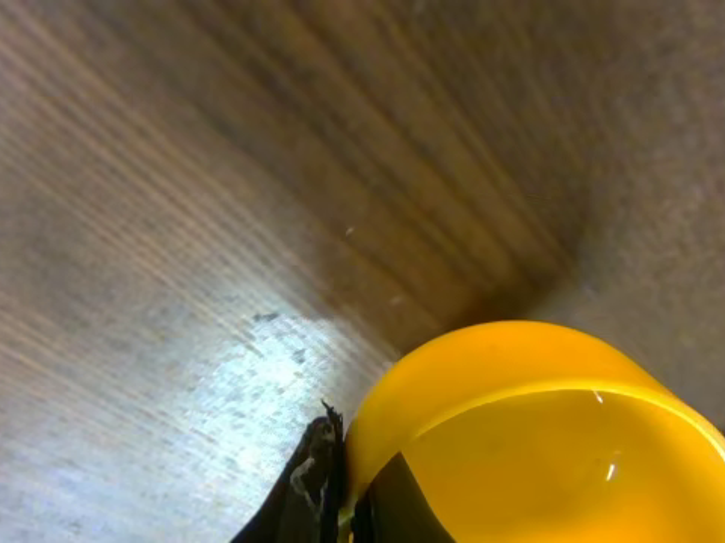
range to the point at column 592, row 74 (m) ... 0.085
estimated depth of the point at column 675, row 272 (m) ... 0.114
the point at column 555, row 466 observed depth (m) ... 0.103
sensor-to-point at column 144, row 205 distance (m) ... 0.085
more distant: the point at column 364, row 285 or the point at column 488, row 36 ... point at column 364, row 285
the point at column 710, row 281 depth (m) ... 0.117
